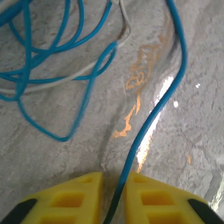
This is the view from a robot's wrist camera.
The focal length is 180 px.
Question: Camera-to-point (136, 126) range?
Answer: 3.8 in

Question: How far is point (106, 201) from me, looking through this camera?
Answer: 3.7 in

Question: From this vantage point, how far off is point (106, 93)?
Answer: 3.7 in

Question: Tell me the distance between the camera and point (85, 93).
Answer: 3.7 in

Question: How far does point (96, 14) lie from the point of view of this shot?
Answer: 3.7 in

Question: Compute the depth of point (111, 86) in camera coordinates.
Answer: 3.8 in

Question: What depth does the camera see point (73, 65) at?
Answer: 3.6 in

